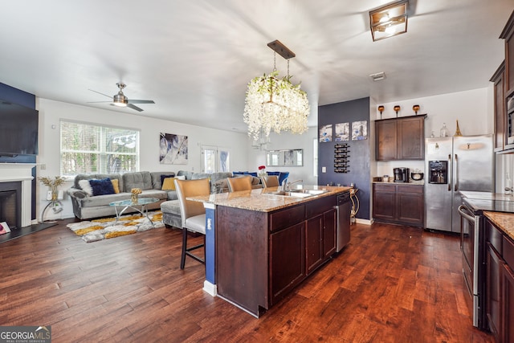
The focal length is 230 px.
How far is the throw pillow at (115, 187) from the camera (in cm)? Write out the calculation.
Edges: (114, 178), (116, 193)
True size: about 36.2 cm
Size in the image = sqrt((116 - 114)^2 + (193 - 178)^2) = 15 px
Depth = focal length * true size / size in the image = 230 * 36.2 / 15 = 555.1 cm
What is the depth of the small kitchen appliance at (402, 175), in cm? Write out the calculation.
Edges: (393, 175), (409, 175)
True size: about 31.8 cm
Size in the image = 409 - 393 = 16 px
Depth = focal length * true size / size in the image = 230 * 31.8 / 16 = 457.1 cm
